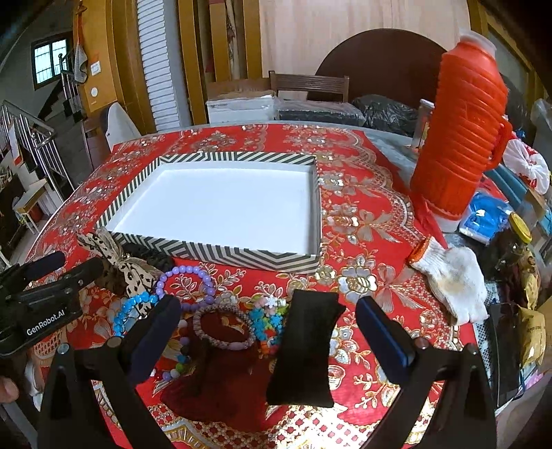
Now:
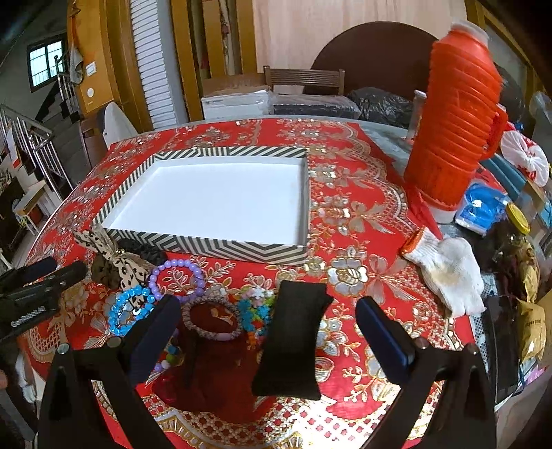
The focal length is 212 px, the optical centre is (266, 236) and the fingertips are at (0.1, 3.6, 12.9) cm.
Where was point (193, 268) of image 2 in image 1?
[202, 275]
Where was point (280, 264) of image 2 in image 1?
[291, 272]
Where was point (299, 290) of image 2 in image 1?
[311, 299]
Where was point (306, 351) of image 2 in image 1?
[318, 359]
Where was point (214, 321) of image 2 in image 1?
[225, 330]
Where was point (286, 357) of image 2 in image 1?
[299, 366]
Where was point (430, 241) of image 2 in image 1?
[436, 251]
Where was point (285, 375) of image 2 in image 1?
[298, 383]
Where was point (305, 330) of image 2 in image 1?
[318, 338]
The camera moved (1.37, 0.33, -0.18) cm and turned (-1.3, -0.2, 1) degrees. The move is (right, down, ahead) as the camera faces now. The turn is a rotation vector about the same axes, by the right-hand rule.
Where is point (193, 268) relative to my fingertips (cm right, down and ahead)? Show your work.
Match in image 1: (202, 275)
Lens distortion: too large to triangulate
Depth by eye ≈ 23.1 cm
Right of the camera ≈ -8.4 cm
Down from the camera ≈ 3.7 cm
From the fingertips = (right, down, depth) - fingertips = (-8.4, 3.7, 23.1) - (0.1, 3.6, 12.9) = (-8.5, 0.1, 10.2) cm
Between the fingers? no
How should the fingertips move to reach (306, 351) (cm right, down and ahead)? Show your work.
Match in image 1: (318, 359)
Lens distortion: too large to triangulate
Depth by eye ≈ 14.8 cm
Right of the camera ≈ 3.1 cm
Down from the camera ≈ 9.1 cm
From the fingertips = (right, down, depth) - fingertips = (3.1, 9.1, 14.8) - (0.1, 3.6, 12.9) = (3.0, 5.5, 1.9) cm
Between the fingers? no
